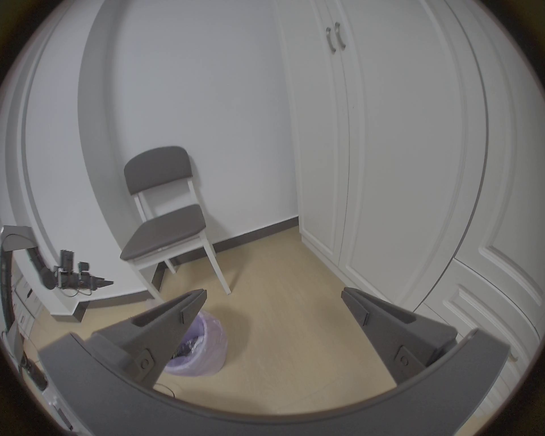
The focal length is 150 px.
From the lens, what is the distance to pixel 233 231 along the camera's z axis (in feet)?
3.486

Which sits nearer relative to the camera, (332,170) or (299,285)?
(332,170)

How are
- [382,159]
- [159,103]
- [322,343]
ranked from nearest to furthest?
[382,159] < [322,343] < [159,103]

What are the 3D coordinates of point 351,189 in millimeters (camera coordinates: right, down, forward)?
(290, -107, 495)

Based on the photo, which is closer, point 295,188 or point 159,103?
point 159,103

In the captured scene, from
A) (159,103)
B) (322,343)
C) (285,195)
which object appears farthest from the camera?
(285,195)

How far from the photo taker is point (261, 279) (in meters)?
0.808

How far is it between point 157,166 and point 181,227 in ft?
1.357

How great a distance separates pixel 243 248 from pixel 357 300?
106.9 centimetres

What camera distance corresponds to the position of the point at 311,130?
58.7cm

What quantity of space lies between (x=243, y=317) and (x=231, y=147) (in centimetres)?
93.6

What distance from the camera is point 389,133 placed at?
292 millimetres

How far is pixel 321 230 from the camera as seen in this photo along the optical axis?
0.764 meters

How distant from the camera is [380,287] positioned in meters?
0.453

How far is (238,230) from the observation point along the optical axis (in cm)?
107.5

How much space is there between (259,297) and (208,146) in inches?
35.18

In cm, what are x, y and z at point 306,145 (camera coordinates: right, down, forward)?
(16.6, -35.2, 66.0)

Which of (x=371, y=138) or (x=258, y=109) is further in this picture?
(x=258, y=109)

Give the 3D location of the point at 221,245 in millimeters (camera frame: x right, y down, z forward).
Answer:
(-379, 203, 1058)

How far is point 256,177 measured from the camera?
973 millimetres

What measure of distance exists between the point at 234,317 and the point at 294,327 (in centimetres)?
28.4

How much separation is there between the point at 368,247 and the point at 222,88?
110.1cm

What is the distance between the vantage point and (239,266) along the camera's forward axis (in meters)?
0.925
